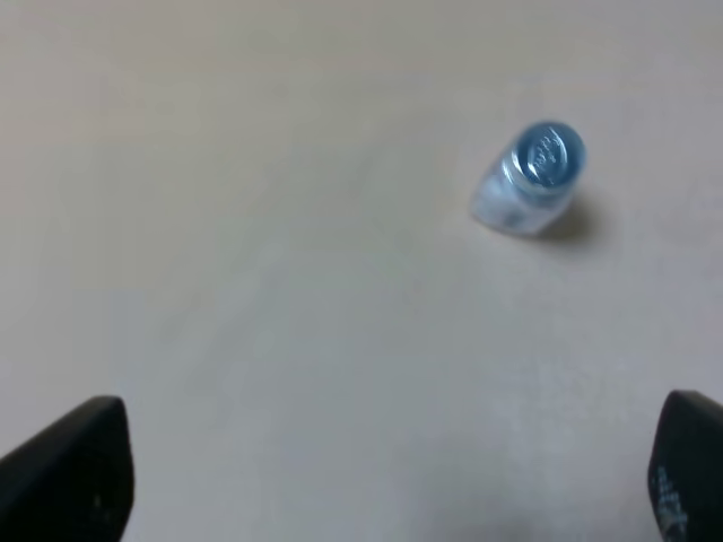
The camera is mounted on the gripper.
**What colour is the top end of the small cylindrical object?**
Light blue

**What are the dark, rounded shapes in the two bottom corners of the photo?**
They are the tips of the gripper's fingers.

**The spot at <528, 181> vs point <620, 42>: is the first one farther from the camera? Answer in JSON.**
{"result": false}

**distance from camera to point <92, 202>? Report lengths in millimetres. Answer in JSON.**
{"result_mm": 377}

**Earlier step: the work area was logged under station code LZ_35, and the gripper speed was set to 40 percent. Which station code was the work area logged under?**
LZ_35

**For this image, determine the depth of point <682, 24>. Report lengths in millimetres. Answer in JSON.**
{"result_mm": 392}

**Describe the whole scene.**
A small, shiny blue and silvery cylinder rests on a plain pale surface, towards the upper right. Two dark gripper fingertips show at the bottom corners. The rest of the surface is empty.

